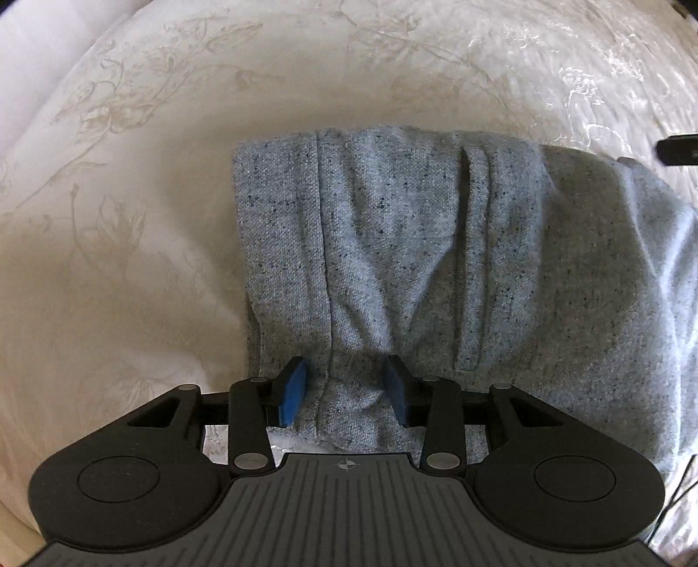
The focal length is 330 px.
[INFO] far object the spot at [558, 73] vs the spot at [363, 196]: the spot at [558, 73]
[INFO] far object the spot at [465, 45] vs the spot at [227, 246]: the spot at [465, 45]
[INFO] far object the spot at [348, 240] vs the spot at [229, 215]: the spot at [229, 215]
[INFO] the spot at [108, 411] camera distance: 14.7 cm
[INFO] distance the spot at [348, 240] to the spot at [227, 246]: 7.5 cm
